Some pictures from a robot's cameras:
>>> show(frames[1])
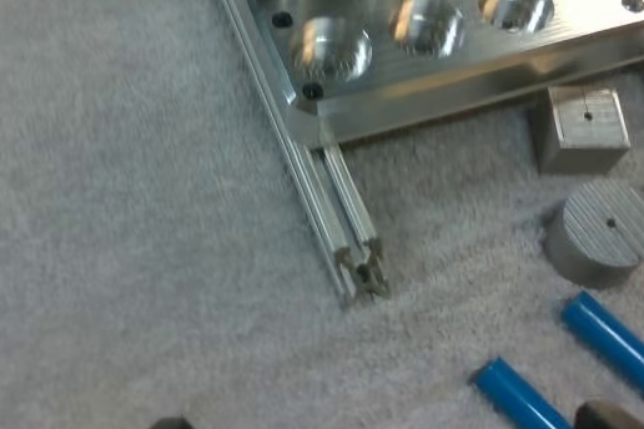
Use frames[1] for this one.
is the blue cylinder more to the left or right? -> right
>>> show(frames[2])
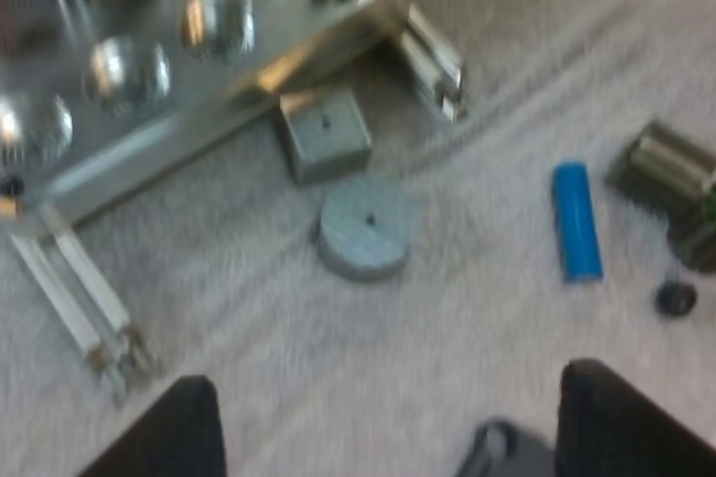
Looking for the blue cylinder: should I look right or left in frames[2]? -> right
